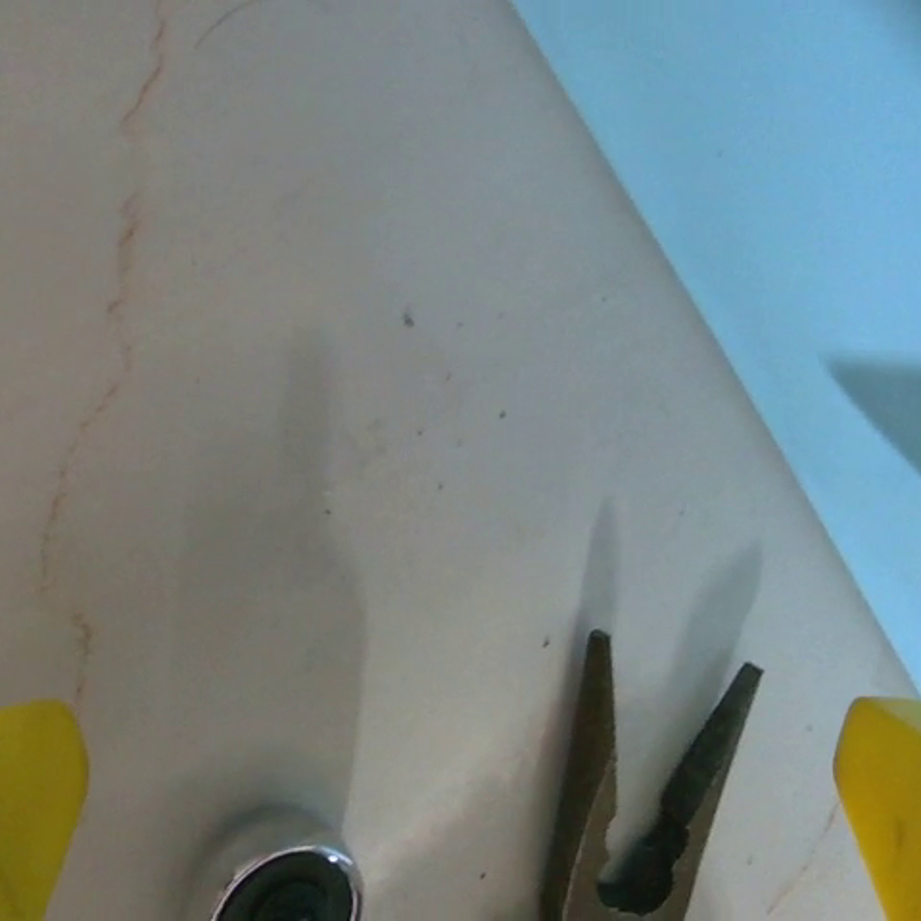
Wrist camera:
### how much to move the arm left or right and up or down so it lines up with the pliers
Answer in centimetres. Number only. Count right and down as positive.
3.9, 6.2

